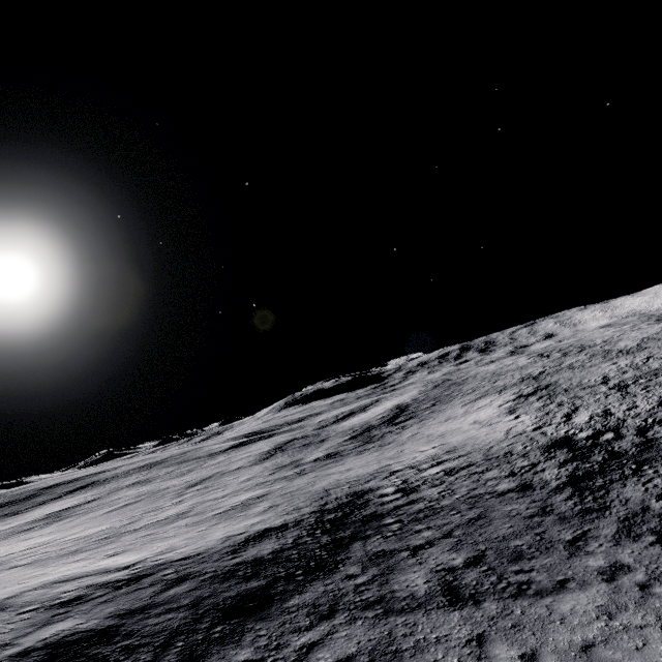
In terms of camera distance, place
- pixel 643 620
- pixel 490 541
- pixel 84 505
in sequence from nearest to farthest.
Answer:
1. pixel 643 620
2. pixel 490 541
3. pixel 84 505

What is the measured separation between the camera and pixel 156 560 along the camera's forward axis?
51.4 feet

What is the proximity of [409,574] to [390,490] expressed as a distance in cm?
852

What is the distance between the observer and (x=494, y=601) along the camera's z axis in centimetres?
903

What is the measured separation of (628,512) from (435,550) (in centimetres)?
701

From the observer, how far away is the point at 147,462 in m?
74.6

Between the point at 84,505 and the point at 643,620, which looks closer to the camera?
the point at 643,620

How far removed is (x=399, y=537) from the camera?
13.6 meters

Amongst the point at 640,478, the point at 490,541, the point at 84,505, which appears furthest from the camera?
the point at 84,505

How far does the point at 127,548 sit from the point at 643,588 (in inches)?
885

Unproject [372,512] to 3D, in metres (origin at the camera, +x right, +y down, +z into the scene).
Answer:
(2.12, 9.19, 16.75)

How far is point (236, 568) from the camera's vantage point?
13258 mm

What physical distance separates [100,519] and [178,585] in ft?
82.9

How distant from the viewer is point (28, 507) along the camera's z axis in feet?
185

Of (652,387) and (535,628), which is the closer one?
(535,628)

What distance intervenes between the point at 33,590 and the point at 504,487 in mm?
21578

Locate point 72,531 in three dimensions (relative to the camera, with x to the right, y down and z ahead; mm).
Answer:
(-22148, 17177, 28406)

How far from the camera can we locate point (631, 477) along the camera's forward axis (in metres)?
14.3

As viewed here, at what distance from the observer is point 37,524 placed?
3828cm

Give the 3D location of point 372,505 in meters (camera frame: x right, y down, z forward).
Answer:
(2.24, 9.31, 17.69)

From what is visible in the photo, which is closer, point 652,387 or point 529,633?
point 529,633

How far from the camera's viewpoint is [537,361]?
55938mm

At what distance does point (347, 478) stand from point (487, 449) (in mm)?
10054
